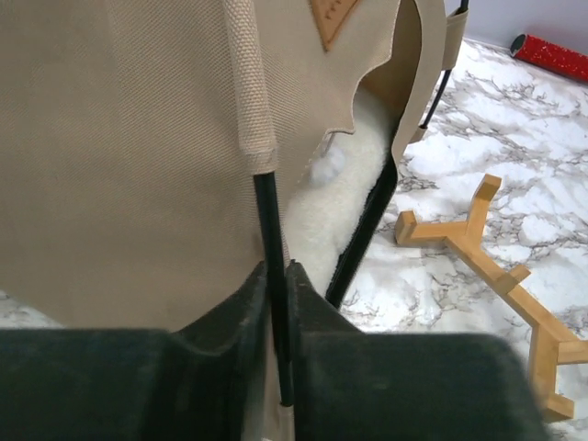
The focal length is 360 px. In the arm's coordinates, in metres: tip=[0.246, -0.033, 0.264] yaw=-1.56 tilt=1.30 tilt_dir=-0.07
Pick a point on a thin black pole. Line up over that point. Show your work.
Thin black pole: pixel (264, 183)
Spot straight below the gripper: (228, 337)
Offset right in the picture ≈ -0.017 m (measured parallel to the ground, though from here the point appears right of the landing spot)
Offset up in the picture ≈ 0.008 m
Picture right, in the arm's axes = (cos(yaw), sin(yaw)) = (cos(-1.56), sin(-1.56)) = (0.011, -1.000)
Picture up, in the arm's axes = (-sin(yaw), cos(yaw)) = (1.000, 0.011)
Move = offset right · picture right + offset up · picture up = -0.017 · (0.011, -1.000) + 0.008 · (1.000, 0.011) = (0.008, 0.017) m
New position = tip + move = (0.246, -0.033) + (0.008, 0.017) = (0.254, -0.016) m
Distance to move = √(0.008² + 0.017²) = 0.019 m
Lined up to begin with (within 0.02 m)? 0.019 < 0.02, so yes
